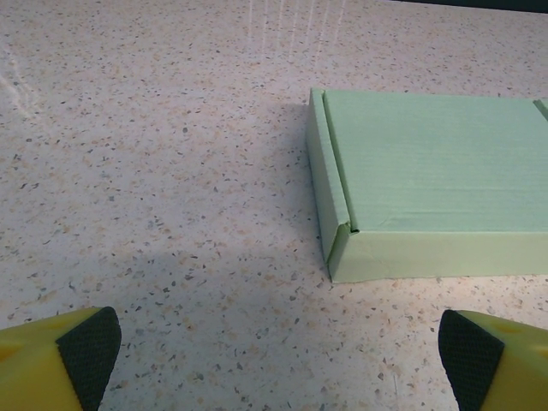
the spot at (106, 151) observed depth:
213 mm
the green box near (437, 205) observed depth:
157 mm
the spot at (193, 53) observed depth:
290 mm
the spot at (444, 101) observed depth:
206 mm
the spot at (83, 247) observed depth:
173 mm
